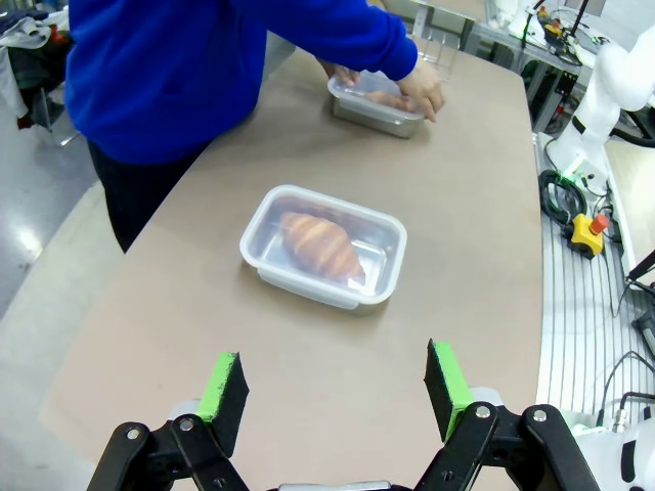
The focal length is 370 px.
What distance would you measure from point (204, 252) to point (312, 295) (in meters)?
0.163

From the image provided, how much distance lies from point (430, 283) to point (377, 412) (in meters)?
0.194

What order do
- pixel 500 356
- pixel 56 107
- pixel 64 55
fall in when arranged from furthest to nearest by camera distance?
pixel 56 107 → pixel 64 55 → pixel 500 356

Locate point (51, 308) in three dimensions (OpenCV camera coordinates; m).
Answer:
(-1.220, 0.254, 1.308)

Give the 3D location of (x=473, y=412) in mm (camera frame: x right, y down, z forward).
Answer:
(43, 47, 96)

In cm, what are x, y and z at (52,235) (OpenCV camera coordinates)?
(-137.5, -7.6, 149.8)

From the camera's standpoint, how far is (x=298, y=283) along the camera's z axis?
0.438 m

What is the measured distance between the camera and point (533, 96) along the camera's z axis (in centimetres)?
194.4

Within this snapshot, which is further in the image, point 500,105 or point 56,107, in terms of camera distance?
point 56,107

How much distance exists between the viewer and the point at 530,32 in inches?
54.82

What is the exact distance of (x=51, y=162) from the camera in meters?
1.759

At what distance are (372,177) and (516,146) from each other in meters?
0.363

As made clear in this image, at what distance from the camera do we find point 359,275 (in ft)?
1.576

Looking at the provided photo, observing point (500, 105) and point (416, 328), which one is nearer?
point (416, 328)

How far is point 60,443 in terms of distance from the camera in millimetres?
1020

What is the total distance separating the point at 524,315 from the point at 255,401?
0.388m

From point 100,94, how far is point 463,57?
3.018 ft

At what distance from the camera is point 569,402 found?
545 mm

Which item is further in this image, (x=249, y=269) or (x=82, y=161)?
(x=82, y=161)

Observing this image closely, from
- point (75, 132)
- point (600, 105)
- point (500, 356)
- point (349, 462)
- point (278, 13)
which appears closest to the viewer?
point (349, 462)

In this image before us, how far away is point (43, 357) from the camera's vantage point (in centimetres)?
118.7

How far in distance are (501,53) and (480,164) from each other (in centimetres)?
186.5

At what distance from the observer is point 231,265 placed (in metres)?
0.485
